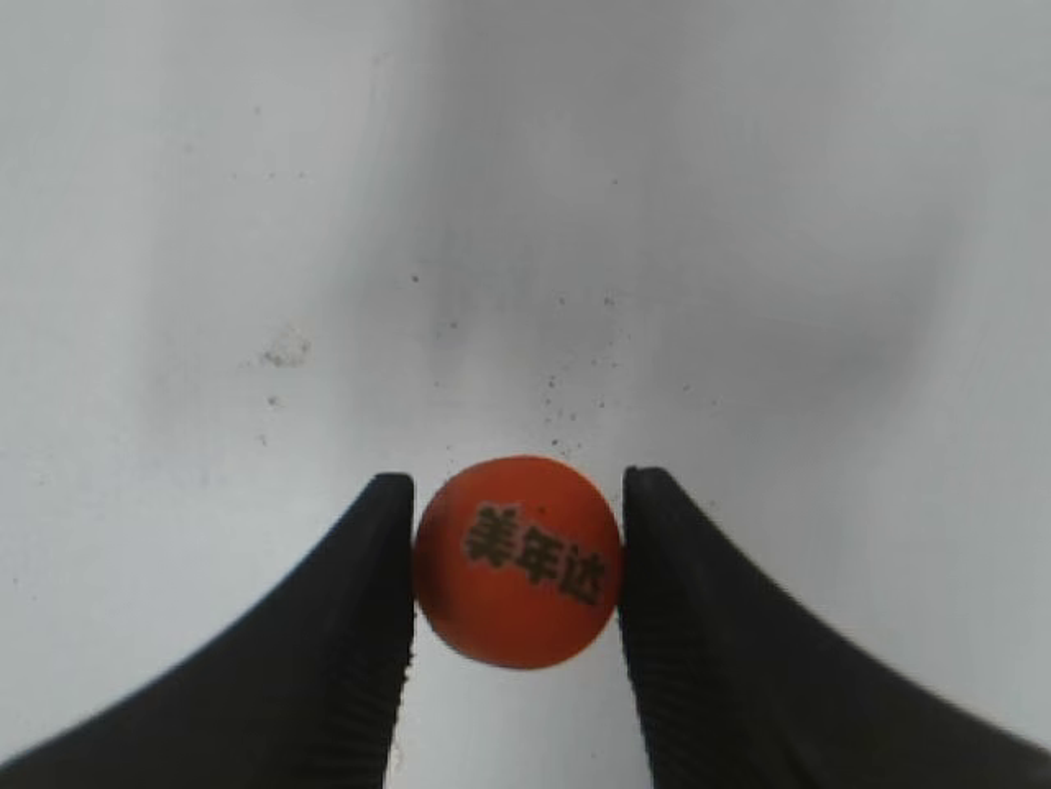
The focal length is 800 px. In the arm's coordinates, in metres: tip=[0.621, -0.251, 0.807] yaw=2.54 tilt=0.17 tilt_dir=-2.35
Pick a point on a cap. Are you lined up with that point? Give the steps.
Cap: pixel (518, 561)
Where the gripper would land: (523, 538)
Error right in the picture ≈ -0.002 m
Error up in the picture ≈ 0.005 m (as if seen from straight overhead; perspective puts the point's pixel below the landing spot)
Picture right, in the arm's axes = (cos(yaw), sin(yaw)) = (cos(2.54), sin(2.54)) = (-0.824, 0.566)
Picture up, in the arm's axes = (-sin(yaw), cos(yaw)) = (-0.566, -0.824)
Move = error right × picture right + error up × picture up = -0.002 × (-0.824, 0.566) + 0.005 × (-0.566, -0.824) = (-0.001, -0.005) m
New position = tip + move = (0.621, -0.251) + (-0.001, -0.005) = (0.620, -0.256) m
Distance to move = √((-0.001)² + (-0.005)²) = 0.005 m
Lined up (within 0.02 m)? 0.005 < 0.02, so yes
